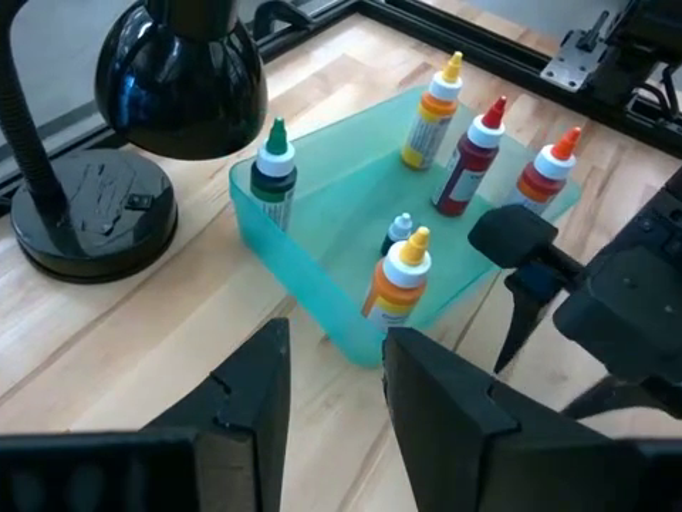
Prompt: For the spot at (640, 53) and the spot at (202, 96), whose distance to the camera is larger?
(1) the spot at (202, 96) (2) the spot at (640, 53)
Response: (2) the spot at (640, 53)

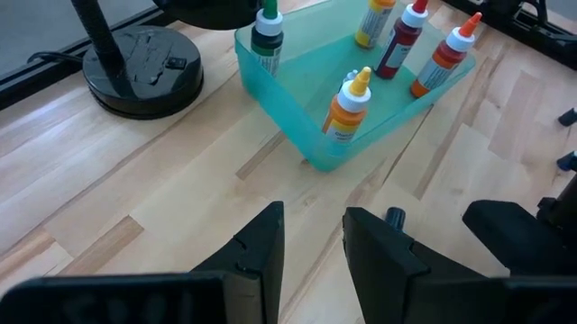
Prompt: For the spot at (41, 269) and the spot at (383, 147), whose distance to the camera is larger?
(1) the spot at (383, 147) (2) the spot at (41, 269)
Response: (1) the spot at (383, 147)

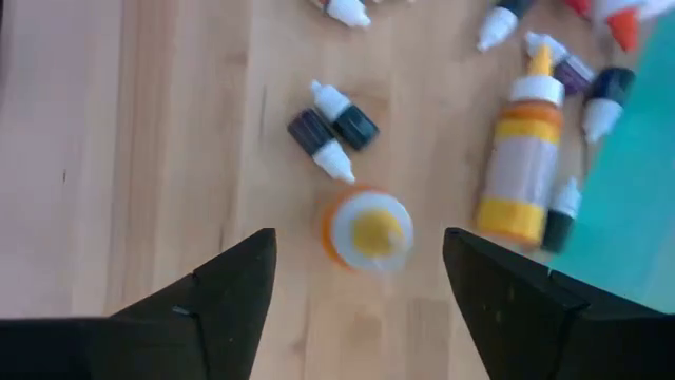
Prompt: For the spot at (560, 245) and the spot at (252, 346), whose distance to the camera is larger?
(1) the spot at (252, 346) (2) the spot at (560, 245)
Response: (2) the spot at (560, 245)

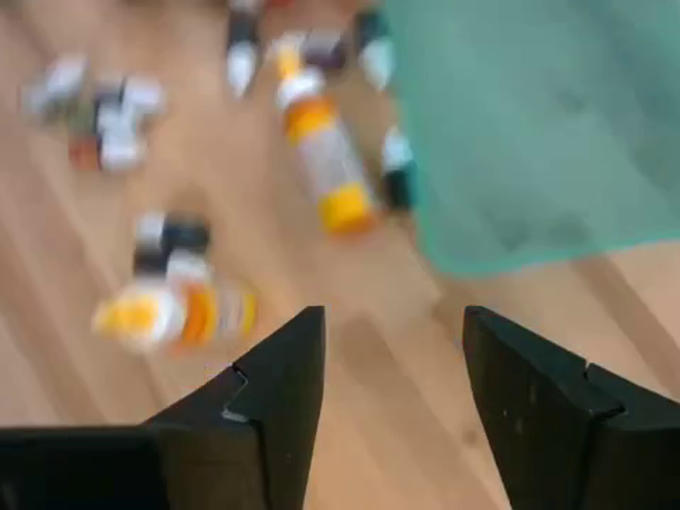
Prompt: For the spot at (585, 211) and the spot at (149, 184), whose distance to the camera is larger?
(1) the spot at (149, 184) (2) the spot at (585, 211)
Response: (1) the spot at (149, 184)

